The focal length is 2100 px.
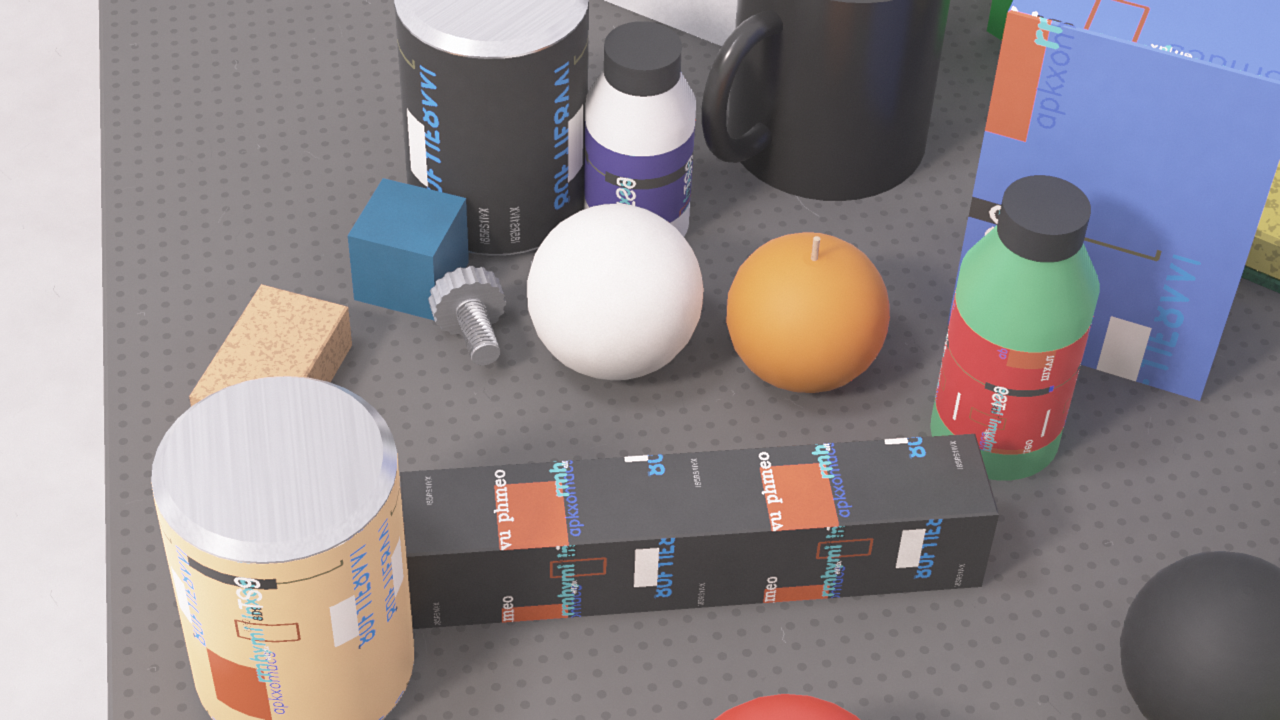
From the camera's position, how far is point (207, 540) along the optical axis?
617 millimetres

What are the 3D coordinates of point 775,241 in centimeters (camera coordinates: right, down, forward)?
(5.1, -4.5, 79.3)

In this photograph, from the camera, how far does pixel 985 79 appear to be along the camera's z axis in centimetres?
94.4

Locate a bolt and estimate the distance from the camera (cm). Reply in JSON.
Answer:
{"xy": [470, 309], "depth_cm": 80.8}

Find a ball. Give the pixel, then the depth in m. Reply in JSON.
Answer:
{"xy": [615, 292], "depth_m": 0.764}

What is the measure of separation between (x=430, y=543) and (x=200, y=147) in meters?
0.274

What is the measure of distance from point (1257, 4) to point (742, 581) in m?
0.268

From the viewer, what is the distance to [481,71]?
78.2 centimetres

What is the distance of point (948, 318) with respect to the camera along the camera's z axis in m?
0.840

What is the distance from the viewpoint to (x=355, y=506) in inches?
24.60

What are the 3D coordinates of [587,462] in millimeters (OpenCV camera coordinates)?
(-18, 35, 728)

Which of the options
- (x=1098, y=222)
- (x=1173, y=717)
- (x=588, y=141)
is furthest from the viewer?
(x=588, y=141)

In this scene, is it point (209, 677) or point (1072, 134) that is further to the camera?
point (1072, 134)

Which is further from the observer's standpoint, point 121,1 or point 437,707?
point 121,1

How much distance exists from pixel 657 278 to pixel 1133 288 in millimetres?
179

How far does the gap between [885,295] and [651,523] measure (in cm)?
14.3

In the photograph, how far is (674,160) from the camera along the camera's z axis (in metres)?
0.828

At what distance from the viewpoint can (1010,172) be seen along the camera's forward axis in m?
0.772

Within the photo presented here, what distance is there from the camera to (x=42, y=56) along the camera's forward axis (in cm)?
215.5
